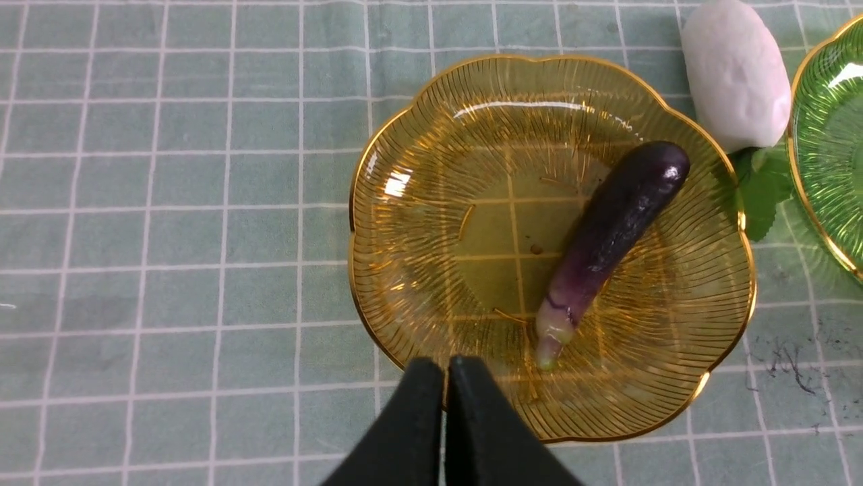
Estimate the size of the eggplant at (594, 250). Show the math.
Actual size ≈ 14.7 cm
Opposite edges: (536, 332), (671, 143)
Apparent size = √((671 - 536)² + (332 - 143)²) = 232 px
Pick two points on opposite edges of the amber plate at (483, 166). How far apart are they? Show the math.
Actual size ≈ 24.8 cm
Opposite edges: (368, 144), (740, 336)
Apparent size = √((740 - 368)² + (336 - 144)²) = 419 px
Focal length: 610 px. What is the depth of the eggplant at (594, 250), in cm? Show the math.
Depth = focal length · actual size / apparent size = 610 · 14.7 / 232 = 38.7 cm
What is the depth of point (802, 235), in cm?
41.8
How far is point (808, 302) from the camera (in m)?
0.406
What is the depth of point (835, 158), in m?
0.443
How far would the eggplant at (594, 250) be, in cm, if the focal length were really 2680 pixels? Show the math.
Depth = focal length · actual size / apparent size = 2680 · 14.7 / 232 = 169.8 cm
